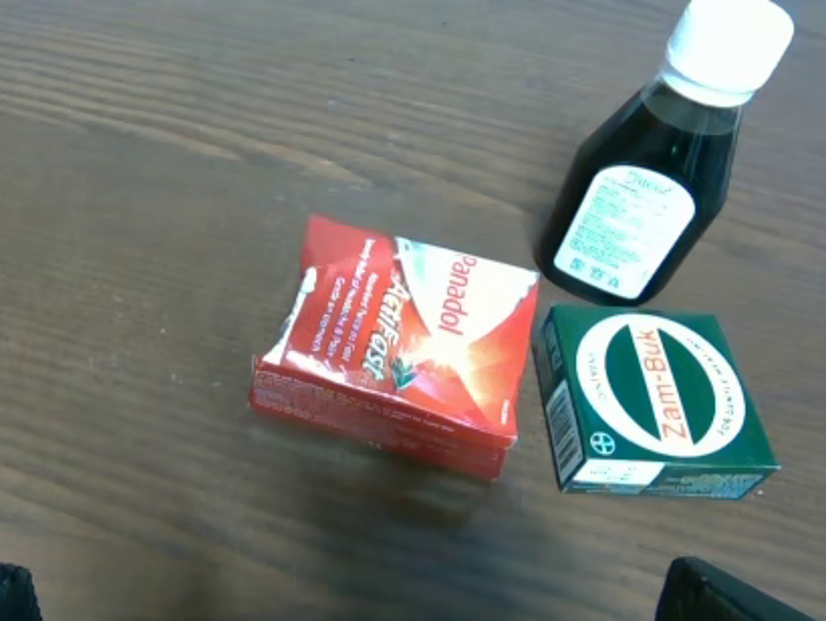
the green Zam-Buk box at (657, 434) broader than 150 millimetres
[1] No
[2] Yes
1
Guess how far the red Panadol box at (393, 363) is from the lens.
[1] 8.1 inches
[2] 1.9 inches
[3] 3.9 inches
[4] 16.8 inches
1
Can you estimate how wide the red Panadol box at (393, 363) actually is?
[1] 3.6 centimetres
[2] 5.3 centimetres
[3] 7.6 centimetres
3
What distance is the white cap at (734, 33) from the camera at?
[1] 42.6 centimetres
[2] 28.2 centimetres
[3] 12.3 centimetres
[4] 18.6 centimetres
4
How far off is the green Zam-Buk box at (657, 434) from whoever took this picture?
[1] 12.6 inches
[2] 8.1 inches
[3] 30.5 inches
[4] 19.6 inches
2
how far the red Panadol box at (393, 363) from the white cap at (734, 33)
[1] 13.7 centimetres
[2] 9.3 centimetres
1
